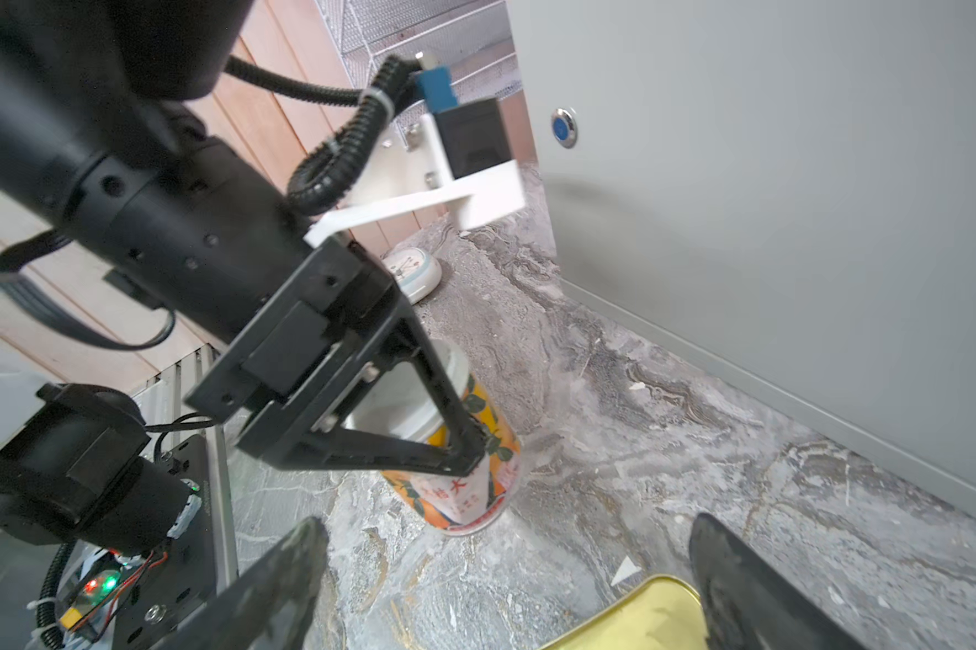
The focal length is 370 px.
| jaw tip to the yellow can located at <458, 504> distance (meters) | 0.088 |
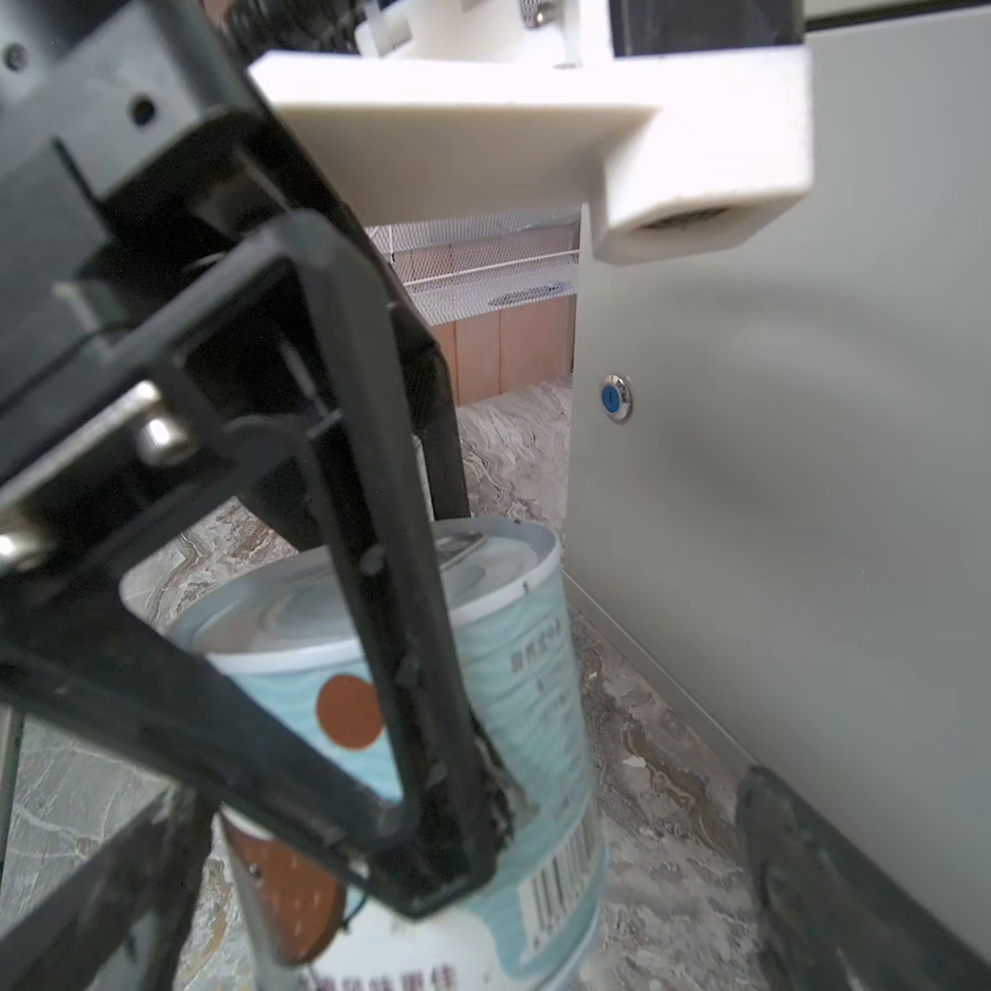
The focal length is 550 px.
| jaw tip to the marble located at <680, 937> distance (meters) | 0.243 |
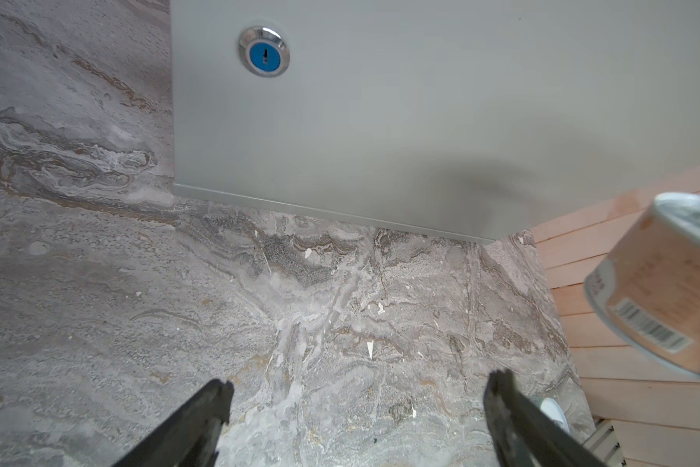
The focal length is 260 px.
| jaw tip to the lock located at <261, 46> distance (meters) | 0.158 |
